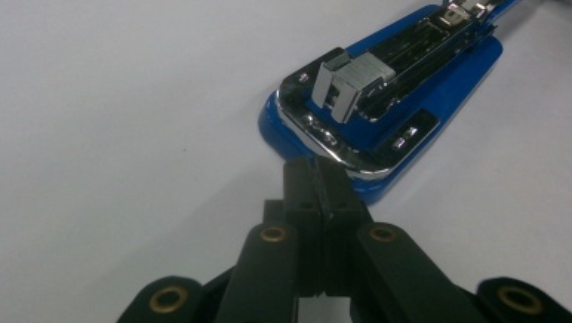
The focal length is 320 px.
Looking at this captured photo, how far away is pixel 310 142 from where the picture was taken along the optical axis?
0.372ft

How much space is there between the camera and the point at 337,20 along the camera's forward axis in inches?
6.95

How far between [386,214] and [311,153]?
0.035m

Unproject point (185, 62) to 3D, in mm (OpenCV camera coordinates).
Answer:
(-45, -44, 143)

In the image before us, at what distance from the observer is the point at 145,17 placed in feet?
0.507

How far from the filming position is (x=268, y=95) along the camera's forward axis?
0.460 ft

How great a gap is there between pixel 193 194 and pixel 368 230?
65 millimetres

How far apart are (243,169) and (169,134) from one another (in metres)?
0.032

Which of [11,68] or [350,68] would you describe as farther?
[11,68]

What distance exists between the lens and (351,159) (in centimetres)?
10.9

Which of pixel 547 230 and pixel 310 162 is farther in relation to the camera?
pixel 547 230

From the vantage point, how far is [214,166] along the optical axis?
0.387 ft

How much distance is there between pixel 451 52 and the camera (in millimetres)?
136

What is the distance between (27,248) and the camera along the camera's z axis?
0.094 meters

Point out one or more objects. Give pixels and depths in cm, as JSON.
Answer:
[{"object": "stapler", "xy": [390, 97], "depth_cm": 11.3}]

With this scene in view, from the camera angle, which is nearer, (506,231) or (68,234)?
(68,234)

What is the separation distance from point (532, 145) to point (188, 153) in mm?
152

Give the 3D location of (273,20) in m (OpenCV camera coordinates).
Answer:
(-0.007, -0.074, 0.168)
